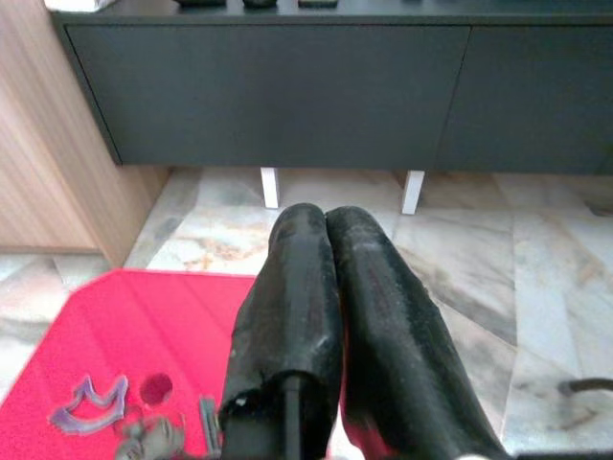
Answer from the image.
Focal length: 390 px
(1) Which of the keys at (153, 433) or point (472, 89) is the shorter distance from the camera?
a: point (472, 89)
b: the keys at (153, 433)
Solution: b
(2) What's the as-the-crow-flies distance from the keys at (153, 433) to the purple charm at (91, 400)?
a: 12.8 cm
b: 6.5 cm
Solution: b
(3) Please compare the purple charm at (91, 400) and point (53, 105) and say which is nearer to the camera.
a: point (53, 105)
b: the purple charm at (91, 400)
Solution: b
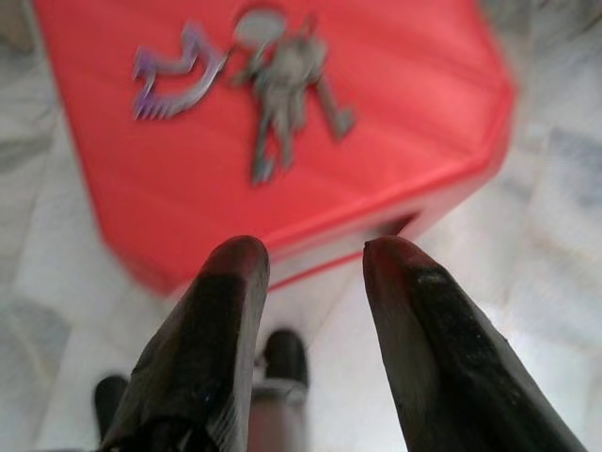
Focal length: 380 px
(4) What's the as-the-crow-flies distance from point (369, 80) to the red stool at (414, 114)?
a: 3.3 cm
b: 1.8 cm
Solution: a
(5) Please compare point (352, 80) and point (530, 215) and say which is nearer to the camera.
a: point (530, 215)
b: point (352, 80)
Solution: b
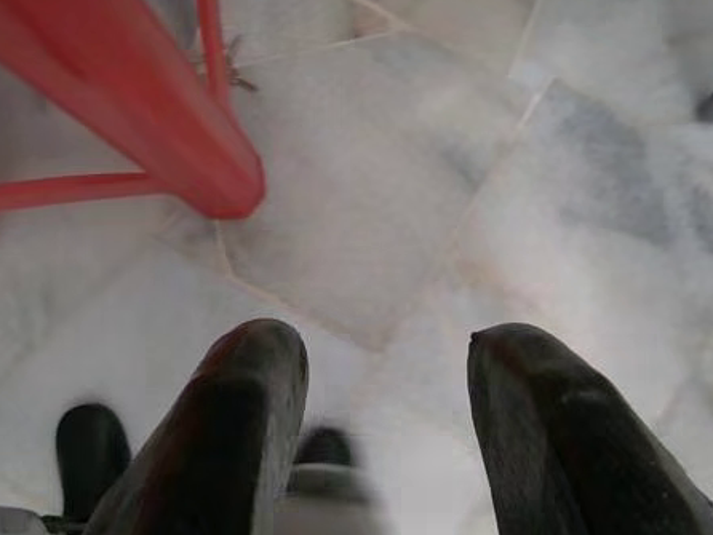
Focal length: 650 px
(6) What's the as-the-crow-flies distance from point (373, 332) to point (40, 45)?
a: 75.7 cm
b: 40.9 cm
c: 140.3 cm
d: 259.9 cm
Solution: b
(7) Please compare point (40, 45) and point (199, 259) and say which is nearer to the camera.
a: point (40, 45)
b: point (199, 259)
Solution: a
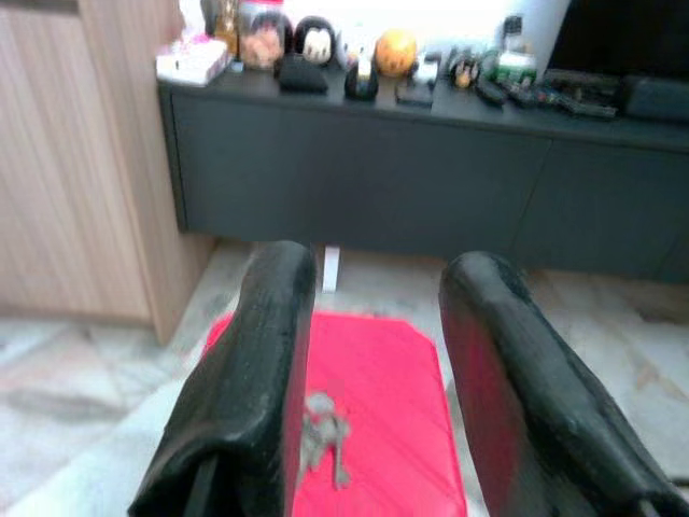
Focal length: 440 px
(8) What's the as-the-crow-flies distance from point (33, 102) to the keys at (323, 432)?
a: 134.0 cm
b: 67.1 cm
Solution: b
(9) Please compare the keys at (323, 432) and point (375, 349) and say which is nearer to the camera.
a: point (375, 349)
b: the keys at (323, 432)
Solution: b
